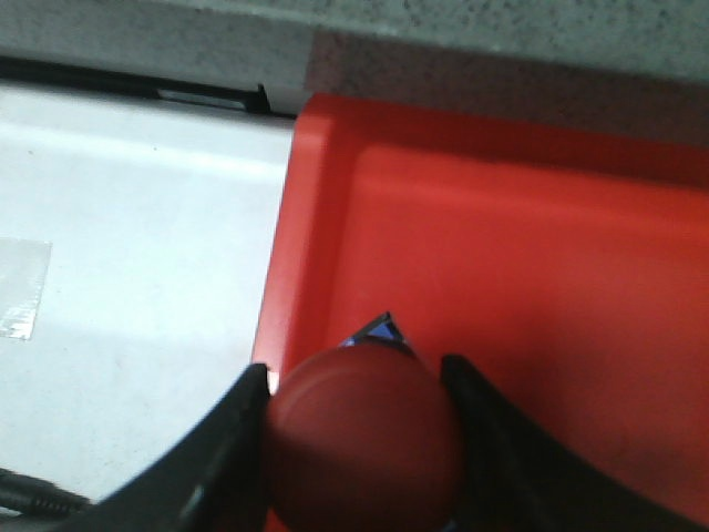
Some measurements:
| the surface at (360, 28)-to-surface at (317, 103) depth gap (centimeters) | 5.9 |
| 3D dist the surface at (572, 79) to the surface at (317, 103) (centimeters) | 9.3 |
| viewer distance to the surface at (596, 387) (centimeters) | 21.8 |
| camera range to the surface at (572, 79) (centimeters) | 15.3 |
| which nearer the surface at (79, 480) or the surface at (275, 395) | surface at (275, 395) |
| sensor-to-surface at (377, 193) distance (centimeters) | 23.5 |
